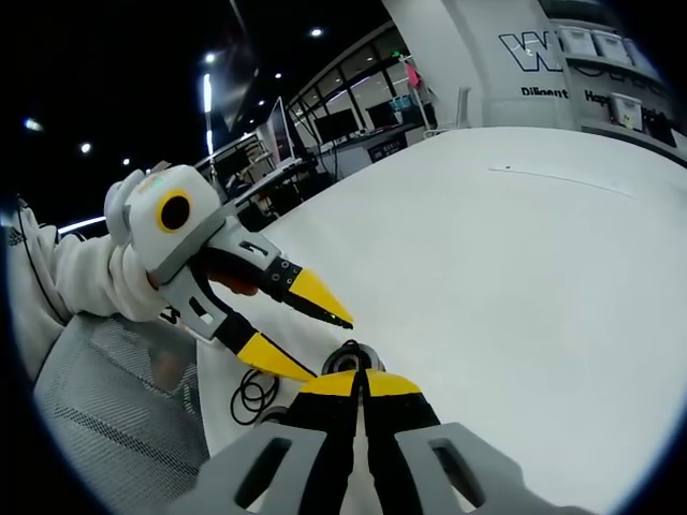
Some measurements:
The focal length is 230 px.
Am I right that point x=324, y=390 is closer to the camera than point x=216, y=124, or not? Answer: yep
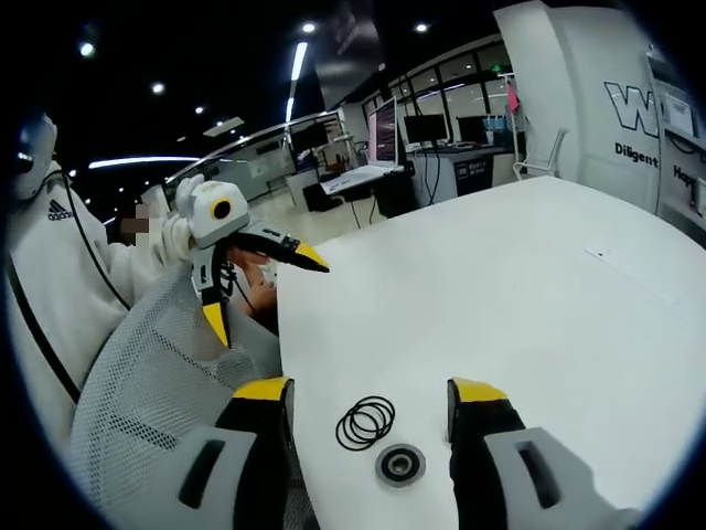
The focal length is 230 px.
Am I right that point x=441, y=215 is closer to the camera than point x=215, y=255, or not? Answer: nope
